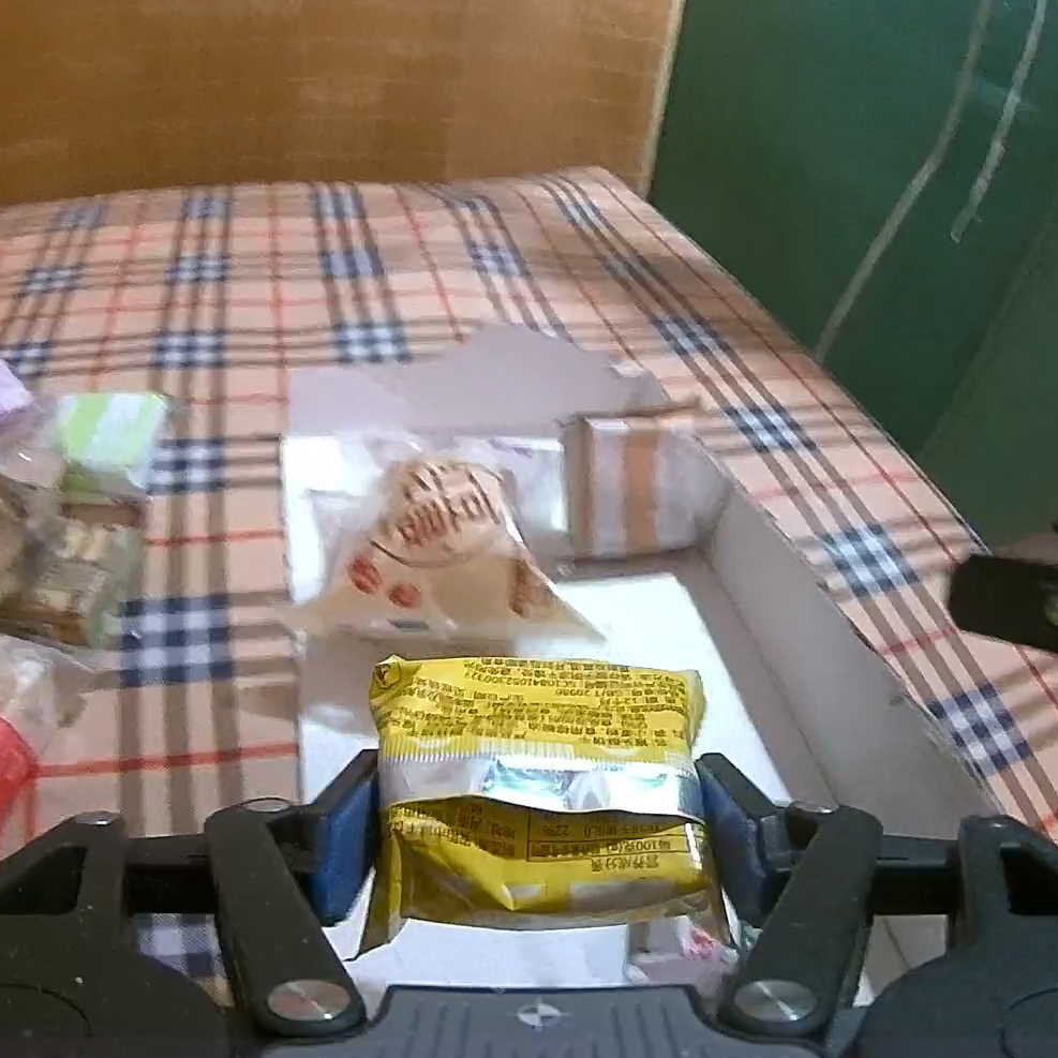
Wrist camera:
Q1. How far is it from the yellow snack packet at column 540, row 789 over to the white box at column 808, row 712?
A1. 16.8 cm

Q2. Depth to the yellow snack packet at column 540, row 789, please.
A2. 11.1 cm

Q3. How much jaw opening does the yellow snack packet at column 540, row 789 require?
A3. 4.7 cm

